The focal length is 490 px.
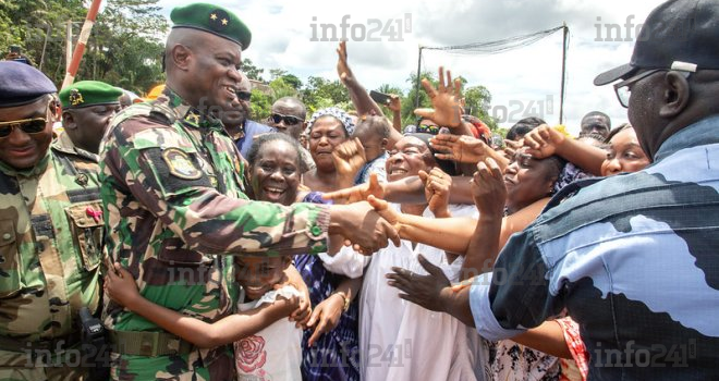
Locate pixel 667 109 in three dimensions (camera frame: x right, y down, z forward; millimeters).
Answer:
(777, -205, 1248)

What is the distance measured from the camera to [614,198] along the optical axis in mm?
1223

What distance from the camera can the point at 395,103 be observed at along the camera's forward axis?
19.7ft

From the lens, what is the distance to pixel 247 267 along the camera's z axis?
93.4 inches

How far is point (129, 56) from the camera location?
3102 cm

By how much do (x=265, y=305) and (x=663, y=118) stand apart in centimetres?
174

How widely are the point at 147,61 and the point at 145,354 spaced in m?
33.6

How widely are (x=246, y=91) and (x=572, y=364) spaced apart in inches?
145

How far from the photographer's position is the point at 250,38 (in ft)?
7.69

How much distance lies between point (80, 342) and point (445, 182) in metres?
2.06

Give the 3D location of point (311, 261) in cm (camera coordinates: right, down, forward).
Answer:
(-27, 40, 279)

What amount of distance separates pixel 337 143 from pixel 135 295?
2515 mm

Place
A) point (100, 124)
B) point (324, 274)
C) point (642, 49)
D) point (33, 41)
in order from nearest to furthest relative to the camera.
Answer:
1. point (642, 49)
2. point (324, 274)
3. point (100, 124)
4. point (33, 41)

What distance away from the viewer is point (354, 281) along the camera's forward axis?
284 cm

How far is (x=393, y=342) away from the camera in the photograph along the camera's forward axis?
2.70 m

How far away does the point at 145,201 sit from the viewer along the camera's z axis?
181cm

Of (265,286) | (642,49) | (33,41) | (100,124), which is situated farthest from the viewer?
(33,41)

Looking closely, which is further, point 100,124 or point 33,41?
point 33,41

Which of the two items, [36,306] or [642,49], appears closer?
[642,49]

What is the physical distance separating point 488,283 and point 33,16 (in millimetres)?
26151

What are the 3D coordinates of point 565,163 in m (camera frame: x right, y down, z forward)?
(1.20, -0.16, 2.88)

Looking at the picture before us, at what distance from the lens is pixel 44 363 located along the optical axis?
2.41 meters
